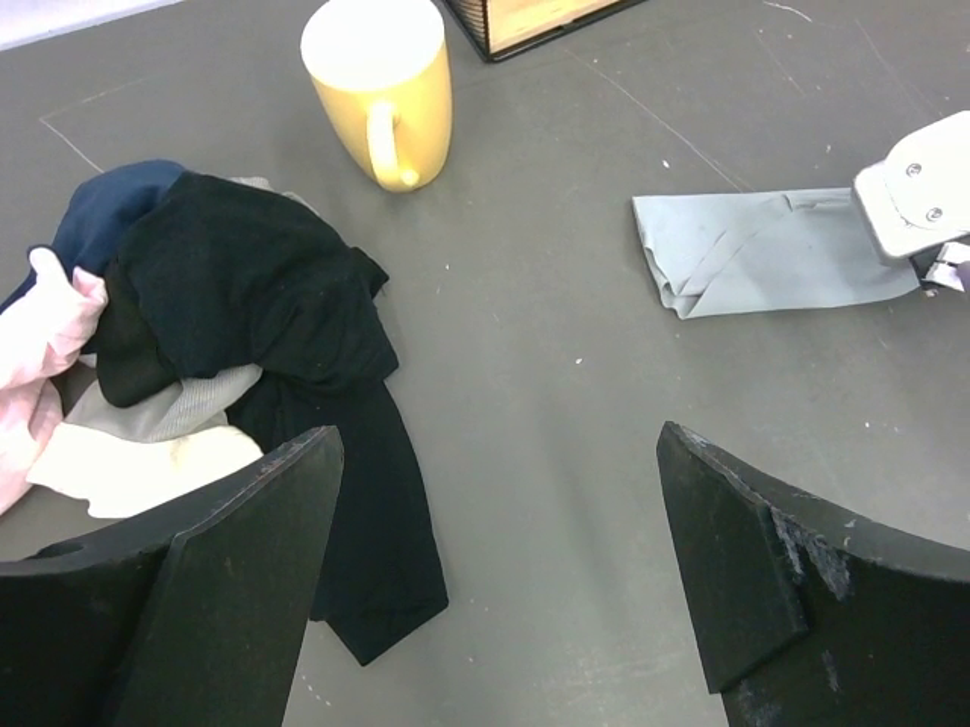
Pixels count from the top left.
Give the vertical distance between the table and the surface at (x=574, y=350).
Approximately 0.0 inches

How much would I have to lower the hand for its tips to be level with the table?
Approximately 7.6 inches

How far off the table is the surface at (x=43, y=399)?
Approximately 1.1 inches

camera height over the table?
Approximately 13.4 inches

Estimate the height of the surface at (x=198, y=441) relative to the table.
Approximately 1.0 inches

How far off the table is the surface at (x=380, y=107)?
Approximately 3.7 inches

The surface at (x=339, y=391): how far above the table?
Approximately 0.7 inches

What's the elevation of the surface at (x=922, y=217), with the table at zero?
Approximately 5.4 inches

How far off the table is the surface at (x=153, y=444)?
Approximately 1.5 inches

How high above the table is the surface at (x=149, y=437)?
Approximately 1.7 inches

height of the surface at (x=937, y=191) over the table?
Approximately 5.6 inches

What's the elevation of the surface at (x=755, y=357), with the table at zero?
Approximately 0.0 inches

